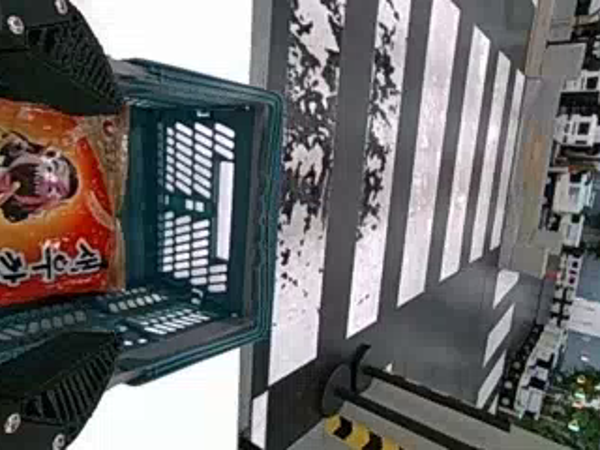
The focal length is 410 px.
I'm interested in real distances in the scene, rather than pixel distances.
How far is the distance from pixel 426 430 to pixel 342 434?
21.06 inches

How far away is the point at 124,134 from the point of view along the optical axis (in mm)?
354

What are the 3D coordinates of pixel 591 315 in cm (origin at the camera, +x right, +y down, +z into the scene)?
(857.4, 269.0, 1253.7)

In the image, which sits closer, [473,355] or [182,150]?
[182,150]

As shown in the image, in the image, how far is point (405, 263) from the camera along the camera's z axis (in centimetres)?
309.5

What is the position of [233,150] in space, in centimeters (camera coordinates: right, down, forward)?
(-5.7, -6.3, 34.3)

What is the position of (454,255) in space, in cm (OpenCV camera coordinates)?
(151.7, 30.6, 412.3)

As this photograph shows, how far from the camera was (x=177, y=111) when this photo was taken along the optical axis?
378mm

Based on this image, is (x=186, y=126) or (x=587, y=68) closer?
(x=186, y=126)

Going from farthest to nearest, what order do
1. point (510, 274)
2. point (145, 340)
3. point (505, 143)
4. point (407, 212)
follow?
point (510, 274)
point (505, 143)
point (407, 212)
point (145, 340)

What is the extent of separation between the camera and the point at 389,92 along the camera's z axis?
2.446m

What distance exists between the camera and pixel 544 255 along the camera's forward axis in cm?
574.8

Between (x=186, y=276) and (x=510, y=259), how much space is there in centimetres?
636.8

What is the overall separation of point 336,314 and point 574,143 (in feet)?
24.450

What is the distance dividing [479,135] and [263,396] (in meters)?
3.363

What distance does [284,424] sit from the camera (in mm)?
2111

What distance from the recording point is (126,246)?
0.397 meters

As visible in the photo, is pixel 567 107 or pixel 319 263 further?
pixel 567 107

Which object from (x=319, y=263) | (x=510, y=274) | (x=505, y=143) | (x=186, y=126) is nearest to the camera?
(x=186, y=126)

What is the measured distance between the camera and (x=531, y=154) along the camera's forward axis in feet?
20.265

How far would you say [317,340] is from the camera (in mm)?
2238

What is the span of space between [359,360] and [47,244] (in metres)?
2.583

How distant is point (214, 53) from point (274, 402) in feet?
6.194
